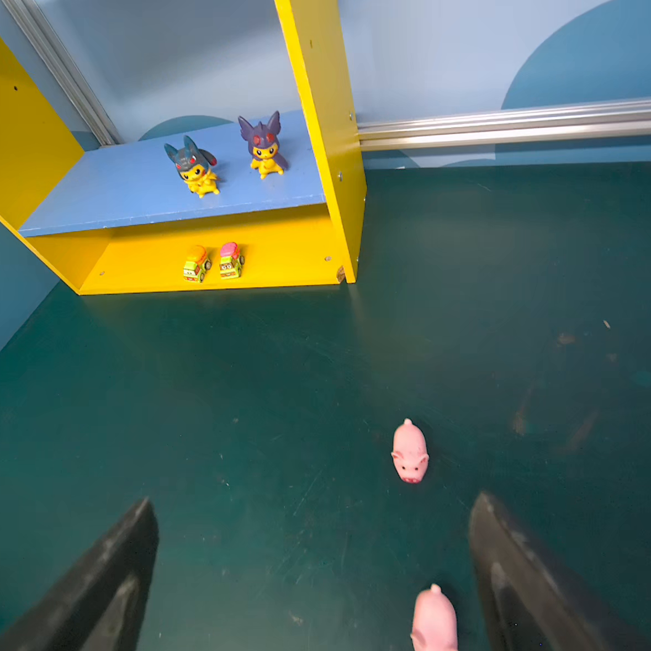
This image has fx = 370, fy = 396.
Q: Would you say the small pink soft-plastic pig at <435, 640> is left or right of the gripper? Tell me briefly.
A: Confirmed: right.
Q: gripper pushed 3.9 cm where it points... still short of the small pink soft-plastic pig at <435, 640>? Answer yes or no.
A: yes
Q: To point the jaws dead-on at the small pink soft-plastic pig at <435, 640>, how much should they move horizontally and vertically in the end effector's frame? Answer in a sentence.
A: Move 9.7 cm right and 23.6 cm down.
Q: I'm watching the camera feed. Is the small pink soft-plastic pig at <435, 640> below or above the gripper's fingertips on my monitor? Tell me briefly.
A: The small pink soft-plastic pig at <435, 640> appears below the gripper's fingertips in the camera image.
